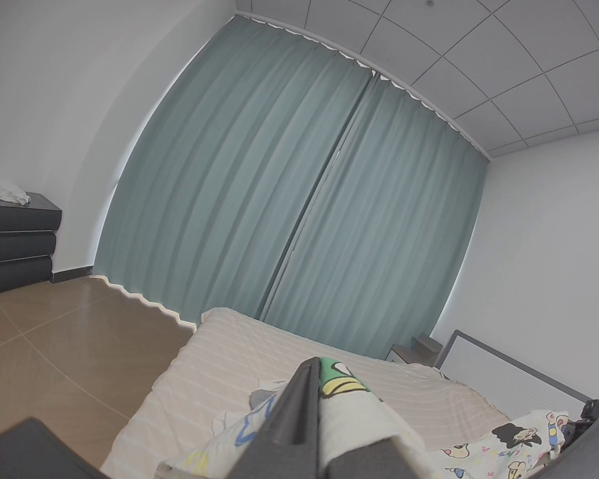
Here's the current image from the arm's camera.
Question: Depth ordering question: the spot at (260, 329) in front of the spot at (498, 224) relative to the camera?
Options: No | Yes
Answer: Yes

Question: how far away is the spot at (352, 178) from the camera in this shot
Options: 1.1 metres | 1.7 metres
Answer: 1.7 metres

Question: Distance, the spot at (260, 329) to the spot at (504, 205)?
Options: 1.8 metres | 2.5 metres
Answer: 2.5 metres

Question: Estimate how far the spot at (432, 293) lies from the spot at (319, 142) in the physical scene.
Options: 1.0 metres | 1.8 metres
Answer: 1.8 metres

Question: What depth would a depth sensor at the camera report for the spot at (319, 142)?
Options: 0.6 metres | 1.6 metres | 2.8 metres | 1.0 metres
Answer: 1.6 metres

Question: Range to the spot at (432, 293)?
Options: 0.7 metres | 1.1 metres | 1.8 metres
Answer: 1.8 metres

Question: Camera-to-spot at (504, 205) range?
Options: 7.5 metres | 2.6 metres | 1.5 metres | 4.4 metres
Answer: 1.5 metres

